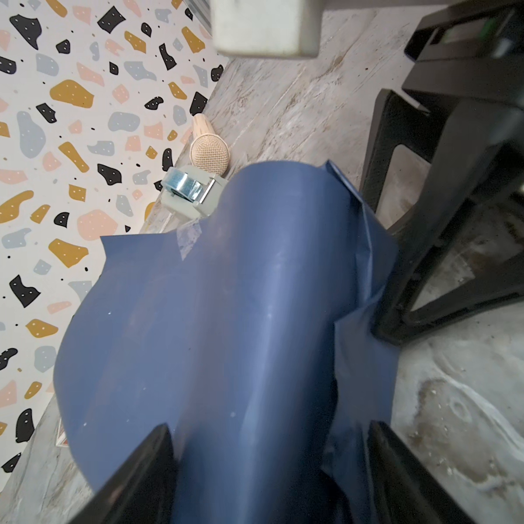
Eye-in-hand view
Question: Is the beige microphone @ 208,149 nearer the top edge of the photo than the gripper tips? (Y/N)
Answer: Y

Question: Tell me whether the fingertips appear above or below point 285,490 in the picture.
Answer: above

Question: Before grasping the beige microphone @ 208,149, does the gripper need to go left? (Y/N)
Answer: Y

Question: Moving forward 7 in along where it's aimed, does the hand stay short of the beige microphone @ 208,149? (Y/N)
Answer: Y

